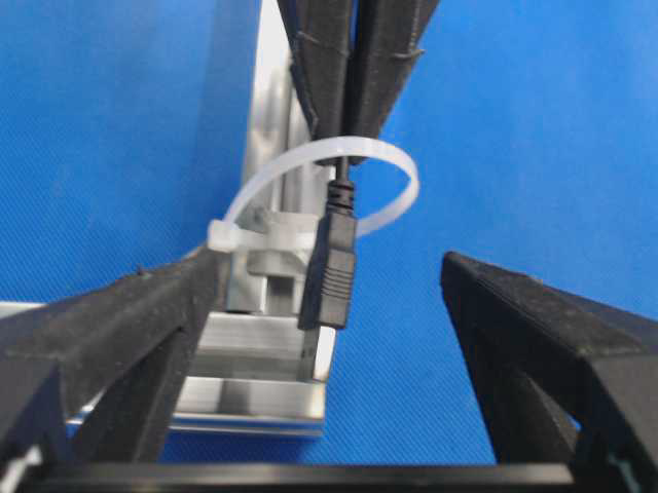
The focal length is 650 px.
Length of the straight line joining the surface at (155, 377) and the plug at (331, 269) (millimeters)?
42
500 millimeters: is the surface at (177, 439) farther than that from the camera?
No.
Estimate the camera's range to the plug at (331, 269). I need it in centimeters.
13.8
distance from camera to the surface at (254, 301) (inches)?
7.2
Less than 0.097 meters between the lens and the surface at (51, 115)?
No.
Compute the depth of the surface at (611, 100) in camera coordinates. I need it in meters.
0.254
